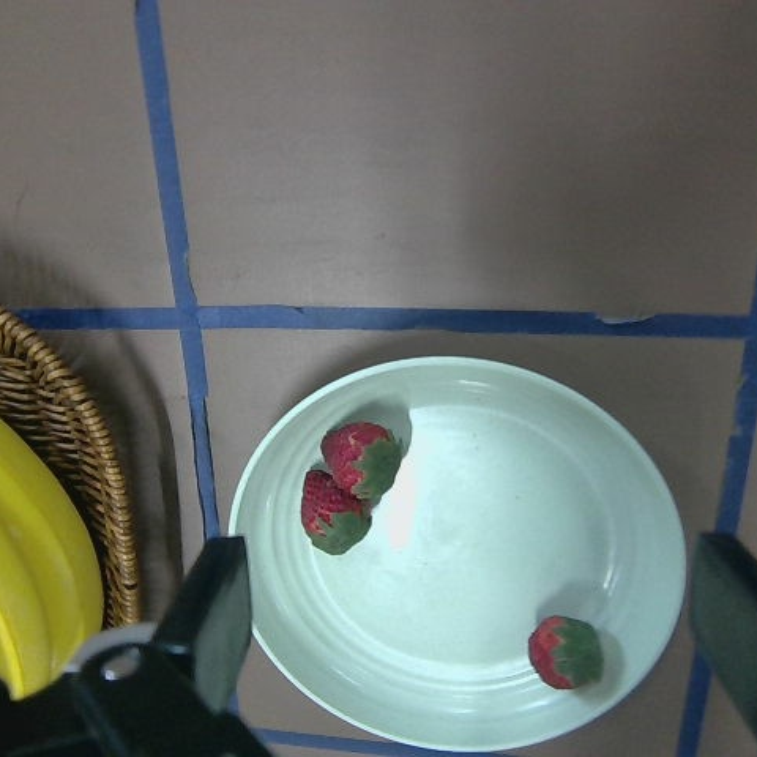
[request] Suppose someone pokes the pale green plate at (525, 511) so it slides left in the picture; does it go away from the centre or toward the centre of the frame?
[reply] toward the centre
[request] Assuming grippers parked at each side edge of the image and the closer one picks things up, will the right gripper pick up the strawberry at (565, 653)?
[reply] yes
